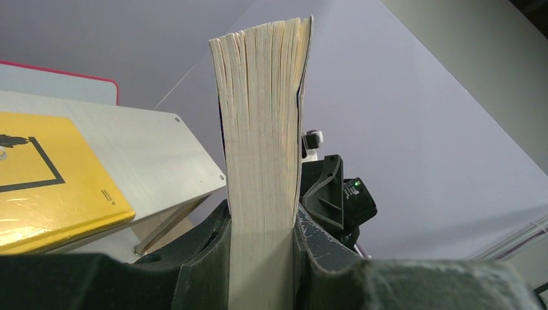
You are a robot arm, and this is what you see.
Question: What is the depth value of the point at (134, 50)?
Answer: Estimated at 73.8 centimeters.

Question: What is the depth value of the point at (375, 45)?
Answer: Estimated at 79.9 centimeters.

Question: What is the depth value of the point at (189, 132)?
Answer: Estimated at 60.6 centimeters.

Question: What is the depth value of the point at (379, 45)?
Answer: Estimated at 79.6 centimeters.

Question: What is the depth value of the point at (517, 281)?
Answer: Estimated at 3.2 centimeters.

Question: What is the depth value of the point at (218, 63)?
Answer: Estimated at 10.2 centimeters.

